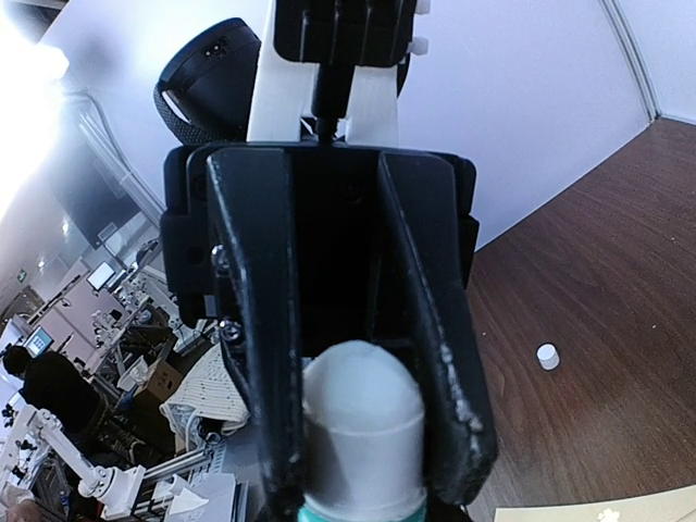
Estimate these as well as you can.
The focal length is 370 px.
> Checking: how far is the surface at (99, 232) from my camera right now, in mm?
692
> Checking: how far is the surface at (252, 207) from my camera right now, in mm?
72
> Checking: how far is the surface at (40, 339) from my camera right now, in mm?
2465
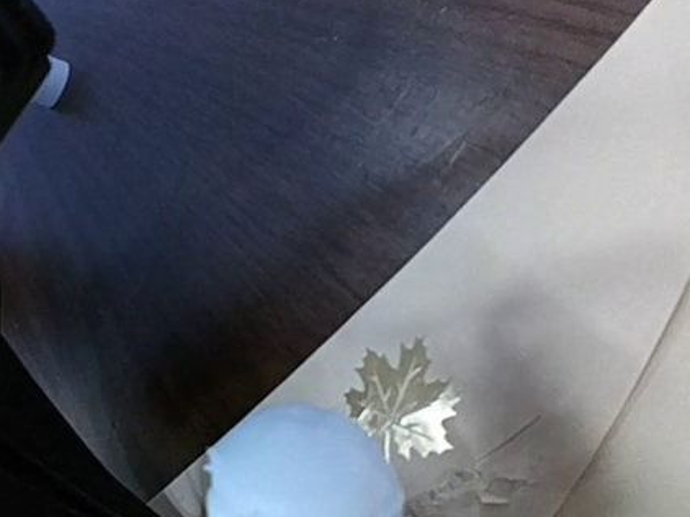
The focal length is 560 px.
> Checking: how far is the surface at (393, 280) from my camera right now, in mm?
106
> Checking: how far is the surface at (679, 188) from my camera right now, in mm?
78
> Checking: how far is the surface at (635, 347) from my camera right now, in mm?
78
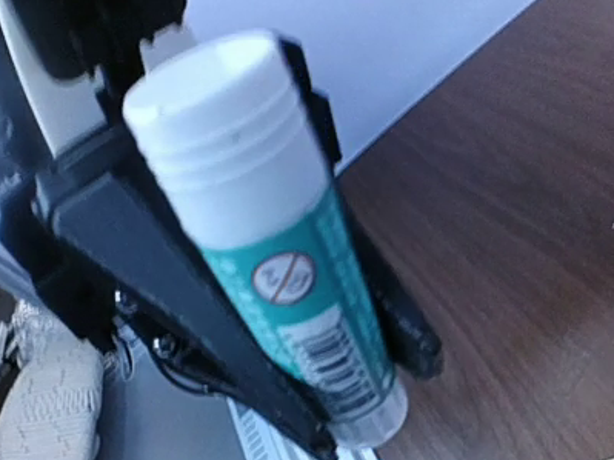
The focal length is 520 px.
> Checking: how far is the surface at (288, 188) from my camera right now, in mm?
71
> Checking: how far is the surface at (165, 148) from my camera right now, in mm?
66
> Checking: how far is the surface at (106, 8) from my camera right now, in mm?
95
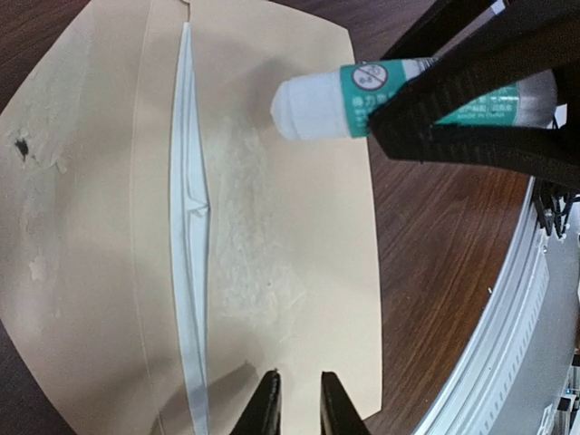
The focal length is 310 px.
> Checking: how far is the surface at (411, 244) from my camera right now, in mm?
166
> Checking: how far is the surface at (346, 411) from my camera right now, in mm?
67
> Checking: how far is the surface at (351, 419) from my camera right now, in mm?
64
